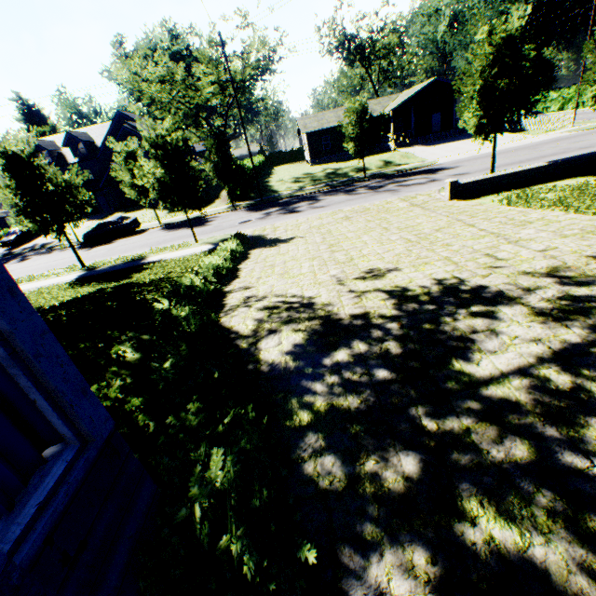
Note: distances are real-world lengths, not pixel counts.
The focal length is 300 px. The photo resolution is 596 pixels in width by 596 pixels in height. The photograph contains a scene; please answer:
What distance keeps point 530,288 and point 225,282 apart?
7.38m

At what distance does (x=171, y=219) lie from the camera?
94.8ft

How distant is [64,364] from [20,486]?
2.30 ft

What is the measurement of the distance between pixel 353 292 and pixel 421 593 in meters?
4.71

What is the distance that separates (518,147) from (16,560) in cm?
3289

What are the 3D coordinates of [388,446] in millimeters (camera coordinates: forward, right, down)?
(3096, 943, 1543)

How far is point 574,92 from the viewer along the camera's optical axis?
4228cm

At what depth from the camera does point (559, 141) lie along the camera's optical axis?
75.5 feet

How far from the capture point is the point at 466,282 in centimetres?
563

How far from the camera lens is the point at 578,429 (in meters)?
2.85

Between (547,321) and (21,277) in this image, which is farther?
(21,277)

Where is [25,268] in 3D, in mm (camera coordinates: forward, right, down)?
(22234, -20324, -2189)

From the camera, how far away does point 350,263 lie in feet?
27.2

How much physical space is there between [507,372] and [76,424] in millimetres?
4289

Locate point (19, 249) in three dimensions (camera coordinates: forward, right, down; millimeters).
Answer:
(32500, -30418, -5332)

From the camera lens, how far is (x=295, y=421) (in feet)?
11.9

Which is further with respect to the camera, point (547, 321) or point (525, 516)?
point (547, 321)

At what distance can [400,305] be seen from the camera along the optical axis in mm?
5391

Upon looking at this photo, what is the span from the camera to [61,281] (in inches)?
630

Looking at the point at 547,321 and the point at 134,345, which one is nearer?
the point at 547,321

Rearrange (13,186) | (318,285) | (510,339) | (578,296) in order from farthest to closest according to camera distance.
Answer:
(13,186)
(318,285)
(578,296)
(510,339)

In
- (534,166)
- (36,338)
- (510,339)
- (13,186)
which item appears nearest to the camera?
(36,338)

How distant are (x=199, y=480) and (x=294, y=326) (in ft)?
11.1
